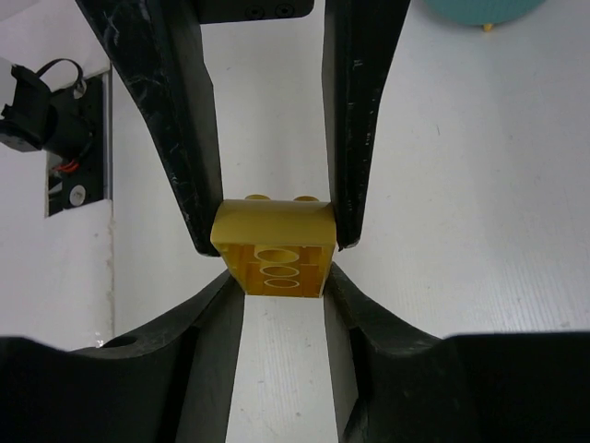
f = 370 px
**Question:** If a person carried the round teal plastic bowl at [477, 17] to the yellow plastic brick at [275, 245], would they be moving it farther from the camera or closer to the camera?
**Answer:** Closer.

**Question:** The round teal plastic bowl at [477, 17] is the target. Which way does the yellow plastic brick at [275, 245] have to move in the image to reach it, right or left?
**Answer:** Right.

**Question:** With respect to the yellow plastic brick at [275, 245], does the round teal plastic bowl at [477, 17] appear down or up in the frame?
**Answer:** Up.

